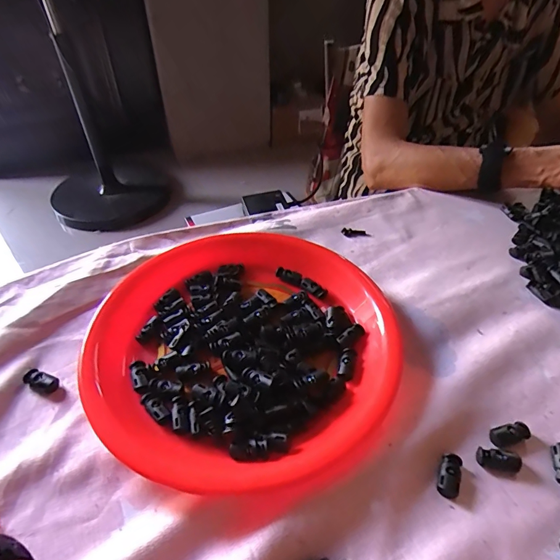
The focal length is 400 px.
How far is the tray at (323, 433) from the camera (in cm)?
34.9
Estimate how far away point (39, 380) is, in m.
0.32
